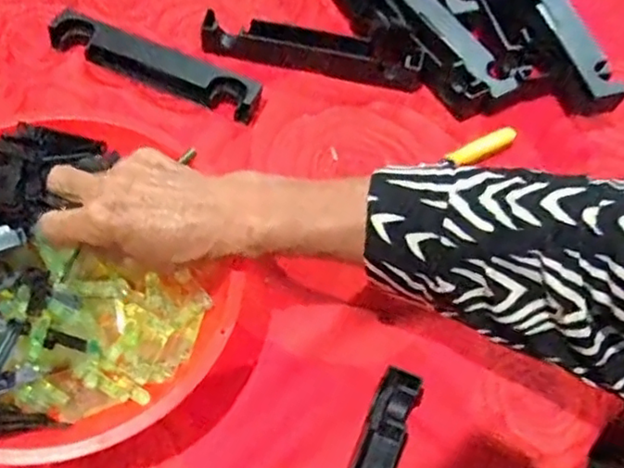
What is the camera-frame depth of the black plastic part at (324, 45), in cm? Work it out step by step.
Edges: (200, 30), (422, 66)
Real size parallel to the image plane ≈ 19.8 cm
Size in pixels = √((422 - 200)² + (66 - 30)²) = 225 px
Focal length ≈ 620 px
Distance = focal length × real size / size in pixels = 620 × 19.8 / 225 = 54.6 cm
